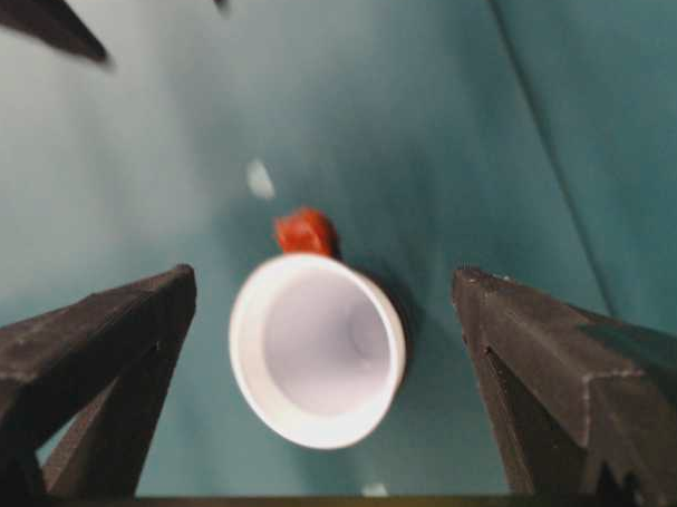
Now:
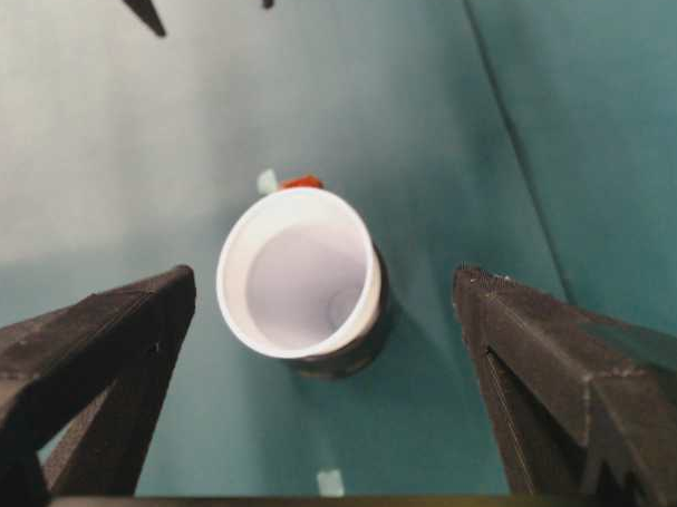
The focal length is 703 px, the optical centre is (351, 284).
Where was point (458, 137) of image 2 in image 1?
[465, 101]
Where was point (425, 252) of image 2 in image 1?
[441, 245]
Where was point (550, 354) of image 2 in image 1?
on the gripper
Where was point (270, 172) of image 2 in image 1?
[261, 169]
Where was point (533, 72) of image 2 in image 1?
[547, 4]
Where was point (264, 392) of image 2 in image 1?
hidden
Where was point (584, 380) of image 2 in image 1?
on the gripper
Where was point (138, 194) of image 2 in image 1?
[121, 207]
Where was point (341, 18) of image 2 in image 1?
out of view
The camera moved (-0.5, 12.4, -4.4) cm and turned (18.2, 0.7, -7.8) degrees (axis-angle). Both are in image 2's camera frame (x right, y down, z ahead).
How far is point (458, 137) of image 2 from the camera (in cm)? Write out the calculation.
Same point in image 1: (465, 101)
Lens distortion: small
With the camera's turn undone = (465, 101) rotated by (-18.2, -0.7, 7.8) degrees = (461, 344)
Shift in y = 344 - 137 = 207 px
Pixels from centre = 344 - 284 = 60 px
Depth = (focal length * move down - pixels from centre * move ahead) / shift = (703 * 12.4 - 60 * (-4.4)) / 207 = (8717.2 - (-264)) / 207 = 8981.2 / 207 = 43.4 cm
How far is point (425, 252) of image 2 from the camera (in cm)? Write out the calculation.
Same point in image 1: (441, 245)
Lens distortion: small
With the camera's turn undone = (441, 245) rotated by (-18.2, -0.7, 7.8) degrees = (424, 485)
Shift in y = 485 - 252 = 233 px
Pixels from centre = 485 - 284 = 201 px
Depth = (focal length * move down - pixels from centre * move ahead) / shift = (703 * 12.4 - 201 * (-4.4)) / 233 = (8717.2 - (-884.4)) / 233 = 9601.6 / 233 = 41.2 cm
